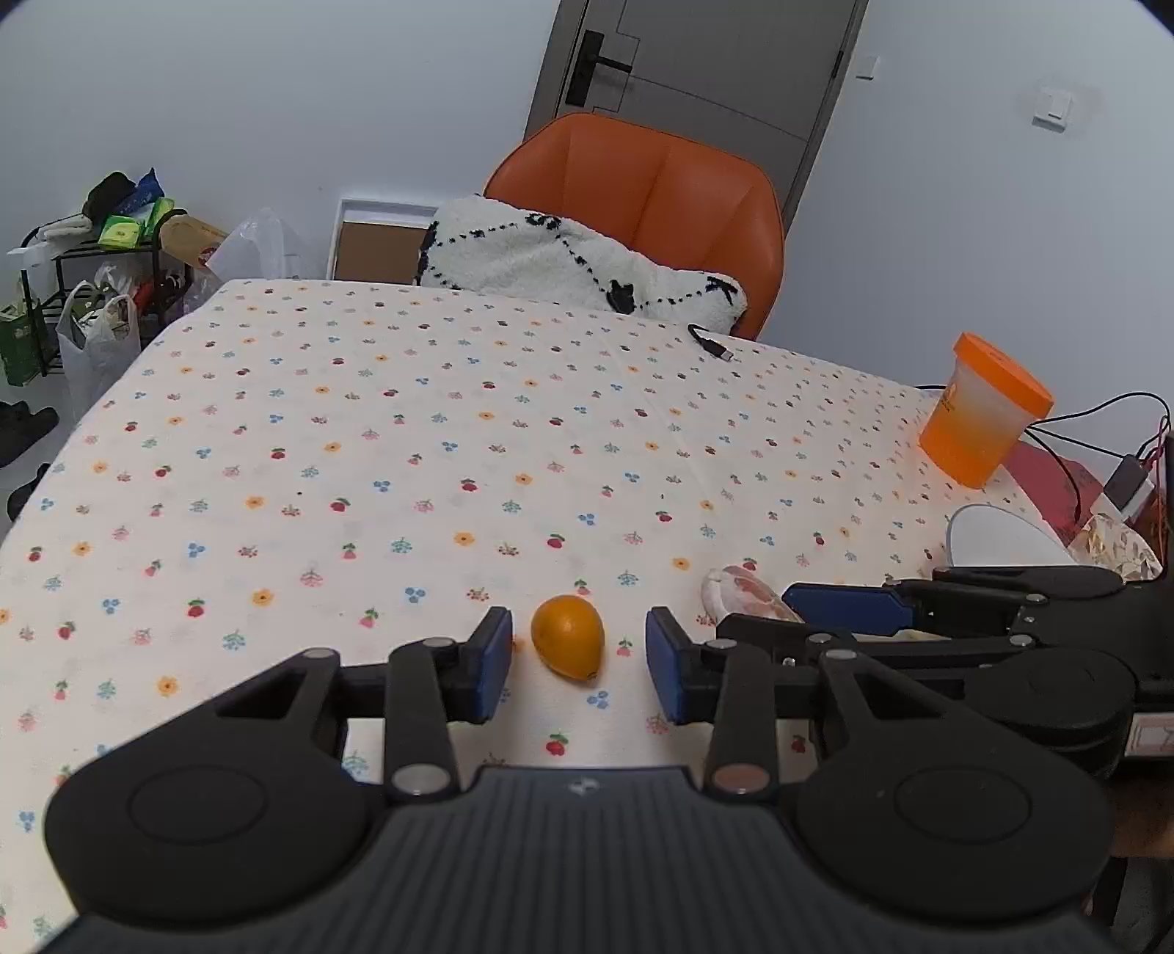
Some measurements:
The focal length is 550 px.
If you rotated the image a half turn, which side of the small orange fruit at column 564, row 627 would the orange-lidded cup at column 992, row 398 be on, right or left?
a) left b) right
a
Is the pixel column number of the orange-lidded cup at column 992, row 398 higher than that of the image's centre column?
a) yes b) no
a
